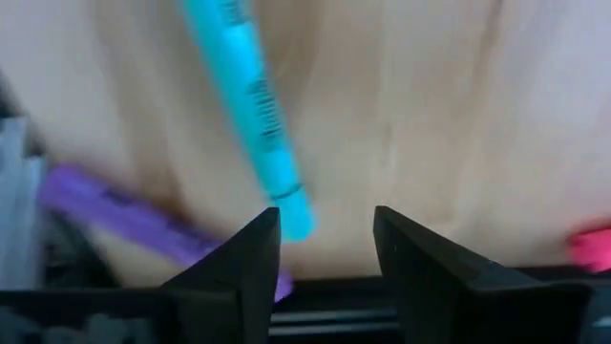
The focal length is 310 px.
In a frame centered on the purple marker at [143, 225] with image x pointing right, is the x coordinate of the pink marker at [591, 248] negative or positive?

positive

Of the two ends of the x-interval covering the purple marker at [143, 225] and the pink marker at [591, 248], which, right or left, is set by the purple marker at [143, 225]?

left

